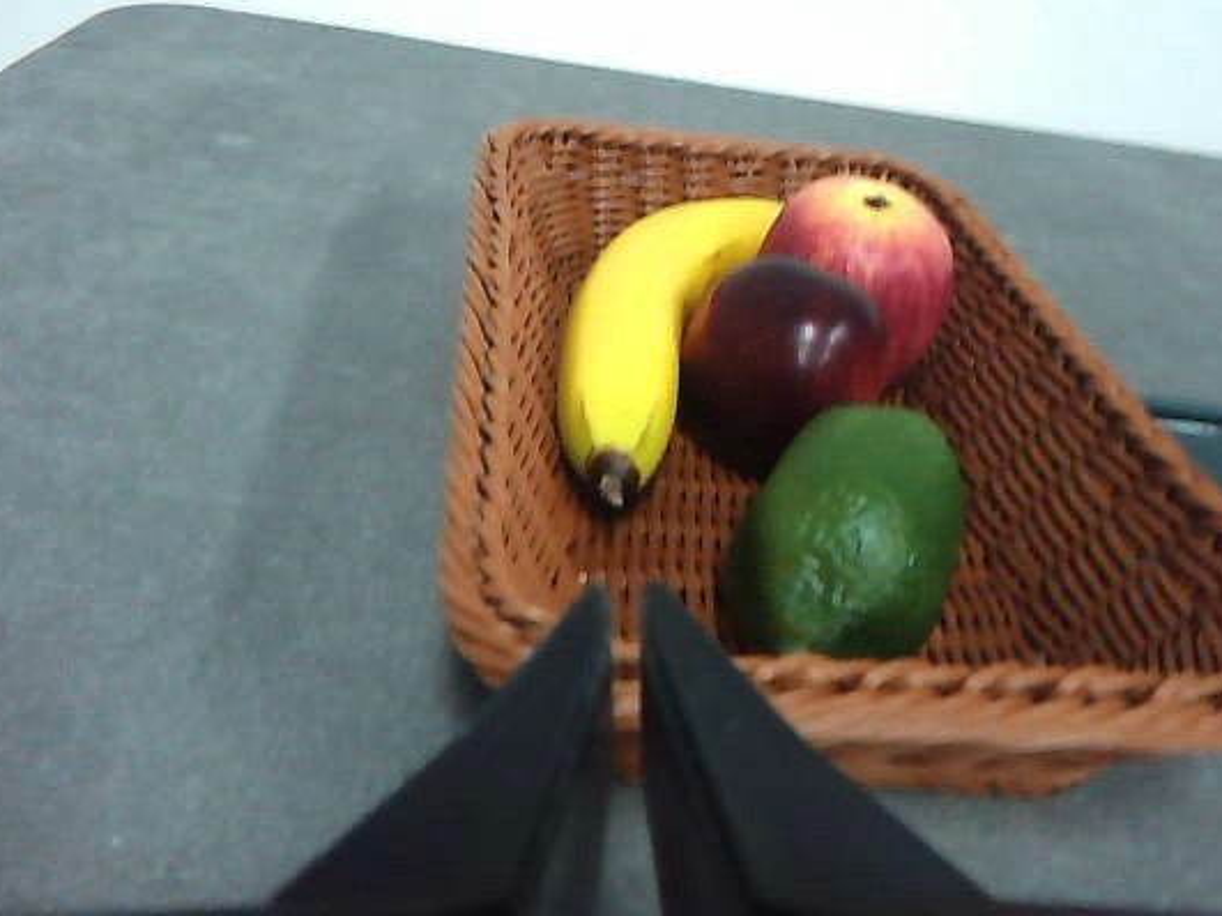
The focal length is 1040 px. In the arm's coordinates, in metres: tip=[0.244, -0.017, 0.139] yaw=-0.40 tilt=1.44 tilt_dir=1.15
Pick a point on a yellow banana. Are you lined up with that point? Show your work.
Yellow banana: at (645, 330)
Spot straight below the gripper: below the image
Gap right in the image ≈ 0.012 m
Gap up in the image ≈ 0.192 m
Image right, in the arm's axes = (cos(yaw), sin(yaw)) = (cos(-0.40), sin(-0.40)) = (0.921, -0.389)
Image up, in the arm's axes = (-sin(yaw), cos(yaw)) = (0.389, 0.921)
Move = gap right × image right + gap up × image up = 0.012 × (0.921, -0.389) + 0.192 × (0.389, 0.921) = (0.086, 0.172) m
Goal = tip + move = (0.244, -0.017) + (0.086, 0.172) = (0.330, 0.155) m
Length of the move = √(0.086² + 0.172²) = 0.192 m
Lined up (within 0.02 m)? 0.192 ≥ 0.02, so no
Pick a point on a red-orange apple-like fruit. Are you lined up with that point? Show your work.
Red-orange apple-like fruit: at (868, 256)
Spot straight below the gripper: below the image
Gap right in the image ≈ 0.084 m
Gap up in the image ≈ 0.225 m
Image right, in the arm's axes = (cos(yaw), sin(yaw)) = (cos(-0.40), sin(-0.40)) = (0.921, -0.389)
Image up, in the arm's axes = (-sin(yaw), cos(yaw)) = (0.389, 0.921)
Move = gap right × image right + gap up × image up = 0.084 × (0.921, -0.389) + 0.225 × (0.389, 0.921) = (0.165, 0.175) m
Goal = tip + move = (0.244, -0.017) + (0.165, 0.175) = (0.409, 0.158) m
Length of the move = √(0.165² + 0.175²) = 0.241 m
Lined up (within 0.02 m)? 0.241 ≥ 0.02, so no
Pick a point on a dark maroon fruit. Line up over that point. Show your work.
Dark maroon fruit: at (776, 341)
Spot straight below the gripper: below the image
Gap right in the image ≈ 0.050 m
Gap up in the image ≈ 0.179 m
Image right, in the arm's axes = (cos(yaw), sin(yaw)) = (cos(-0.40), sin(-0.40)) = (0.921, -0.389)
Image up, in the arm's axes = (-sin(yaw), cos(yaw)) = (0.389, 0.921)
Move = gap right × image right + gap up × image up = 0.050 × (0.921, -0.389) + 0.179 × (0.389, 0.921) = (0.116, 0.145) m
Goal = tip + move = (0.244, -0.017) + (0.116, 0.145) = (0.360, 0.128) m
Length of the move = √(0.116² + 0.145²) = 0.186 m
Lined up before moving (within 0.02 m)? 0.186 ≥ 0.02, so no
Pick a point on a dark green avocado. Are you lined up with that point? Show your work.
Dark green avocado: at (852, 537)
Spot straight below the gripper: below the image
Gap right in the image ≈ 0.059 m
Gap up in the image ≈ 0.099 m
Image right, in the arm's axes = (cos(yaw), sin(yaw)) = (cos(-0.40), sin(-0.40)) = (0.921, -0.389)
Image up, in the arm's axes = (-sin(yaw), cos(yaw)) = (0.389, 0.921)
Move = gap right × image right + gap up × image up = 0.059 × (0.921, -0.389) + 0.099 × (0.389, 0.921) = (0.093, 0.068) m
Goal = tip + move = (0.244, -0.017) + (0.093, 0.068) = (0.337, 0.051) m
Length of the move = √(0.093² + 0.068²) = 0.115 m
Lined up (within 0.02 m)? 0.115 ≥ 0.02, so no
